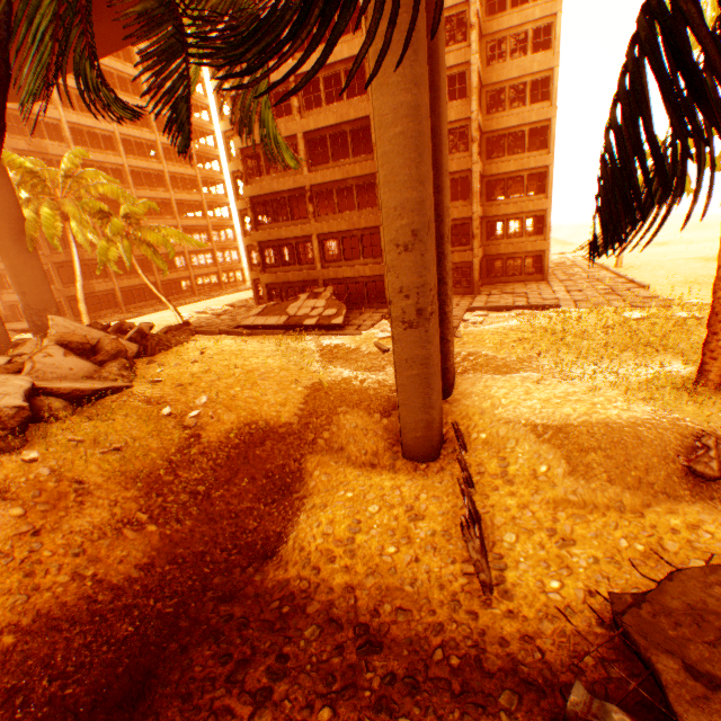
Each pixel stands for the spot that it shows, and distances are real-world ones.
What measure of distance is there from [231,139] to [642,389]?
3401 cm

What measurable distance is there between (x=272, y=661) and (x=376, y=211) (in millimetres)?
22077

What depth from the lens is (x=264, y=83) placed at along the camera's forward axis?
15.1ft

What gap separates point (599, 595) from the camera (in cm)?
668

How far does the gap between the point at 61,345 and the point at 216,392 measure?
20.6ft

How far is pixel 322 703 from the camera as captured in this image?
5512 mm

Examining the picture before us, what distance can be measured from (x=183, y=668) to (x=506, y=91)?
34.6 m

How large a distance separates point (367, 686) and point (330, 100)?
1270 inches

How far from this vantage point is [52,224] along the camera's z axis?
2019cm

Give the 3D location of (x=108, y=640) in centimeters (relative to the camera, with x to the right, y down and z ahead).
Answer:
(-428, 476, 613)

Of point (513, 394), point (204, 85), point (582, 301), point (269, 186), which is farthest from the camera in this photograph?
point (204, 85)

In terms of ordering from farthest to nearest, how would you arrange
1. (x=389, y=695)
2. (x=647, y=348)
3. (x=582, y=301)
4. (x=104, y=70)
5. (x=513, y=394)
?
(x=104, y=70), (x=582, y=301), (x=647, y=348), (x=513, y=394), (x=389, y=695)

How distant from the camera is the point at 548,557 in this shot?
7.66 m

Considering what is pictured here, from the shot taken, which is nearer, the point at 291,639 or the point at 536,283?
the point at 291,639

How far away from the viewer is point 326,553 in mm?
8375

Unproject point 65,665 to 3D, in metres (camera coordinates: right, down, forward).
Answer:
(-4.59, 4.75, 5.62)

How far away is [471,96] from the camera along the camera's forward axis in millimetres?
22812

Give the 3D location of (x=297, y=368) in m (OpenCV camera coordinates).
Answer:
(-2.65, 0.36, 15.28)

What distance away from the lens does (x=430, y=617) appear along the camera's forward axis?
22.2 ft

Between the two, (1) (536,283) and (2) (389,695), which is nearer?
(2) (389,695)

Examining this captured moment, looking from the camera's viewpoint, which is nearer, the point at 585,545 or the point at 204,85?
the point at 585,545

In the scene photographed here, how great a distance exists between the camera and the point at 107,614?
6441mm

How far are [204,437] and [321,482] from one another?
149 inches
